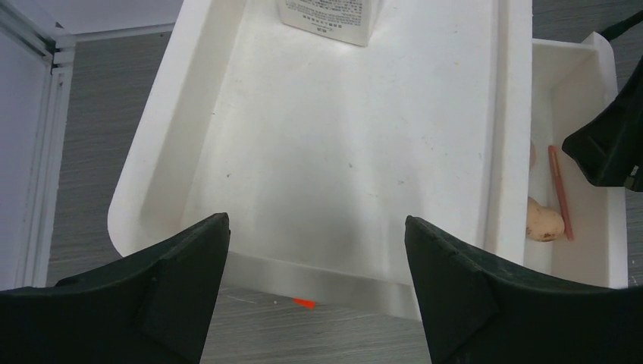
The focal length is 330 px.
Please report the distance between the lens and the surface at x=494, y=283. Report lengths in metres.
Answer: 0.074 m
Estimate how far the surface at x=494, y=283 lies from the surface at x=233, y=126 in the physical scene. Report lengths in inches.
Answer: 6.4 in
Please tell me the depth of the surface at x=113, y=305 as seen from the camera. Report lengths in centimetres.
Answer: 6.7 cm
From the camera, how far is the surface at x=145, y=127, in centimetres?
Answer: 16.0 cm
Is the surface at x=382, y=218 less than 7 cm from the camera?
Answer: No
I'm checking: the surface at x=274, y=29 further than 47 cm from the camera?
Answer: No
